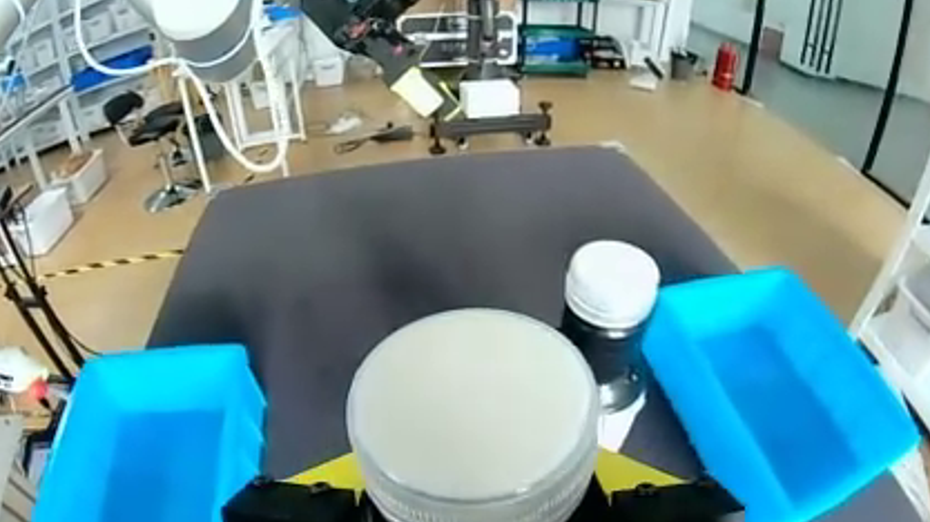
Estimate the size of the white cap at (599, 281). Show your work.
Actual size ≈ 4.0 cm
Opposite edges: (566, 275), (656, 293)
Size in pixels = sqrt((656 - 566)^2 + (293 - 275)^2) = 92 px
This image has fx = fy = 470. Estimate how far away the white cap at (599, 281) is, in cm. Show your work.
Depth = focal length * actual size / size in pixels = 470 * 4.0 / 92 = 20.4 cm
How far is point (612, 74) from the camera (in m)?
3.856
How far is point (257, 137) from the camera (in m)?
2.556
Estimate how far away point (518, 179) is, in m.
0.675
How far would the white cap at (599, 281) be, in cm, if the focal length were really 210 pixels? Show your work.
Depth = focal length * actual size / size in pixels = 210 * 4.0 / 92 = 9.1 cm
